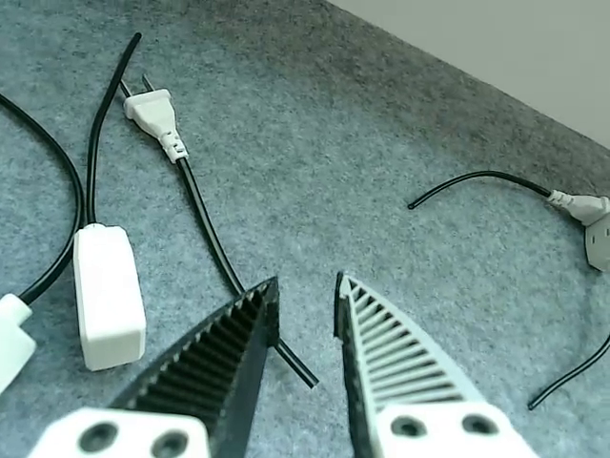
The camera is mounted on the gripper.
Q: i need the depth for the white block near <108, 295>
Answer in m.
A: 0.154 meters
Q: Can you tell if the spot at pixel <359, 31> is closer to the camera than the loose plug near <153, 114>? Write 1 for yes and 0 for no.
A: 0
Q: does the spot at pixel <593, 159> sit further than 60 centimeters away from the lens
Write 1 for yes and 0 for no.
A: 0
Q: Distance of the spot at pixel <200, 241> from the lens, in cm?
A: 20.9 centimeters
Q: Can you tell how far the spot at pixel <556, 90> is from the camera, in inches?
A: 14.0 inches
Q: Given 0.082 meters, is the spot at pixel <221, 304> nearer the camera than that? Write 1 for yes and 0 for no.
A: 0
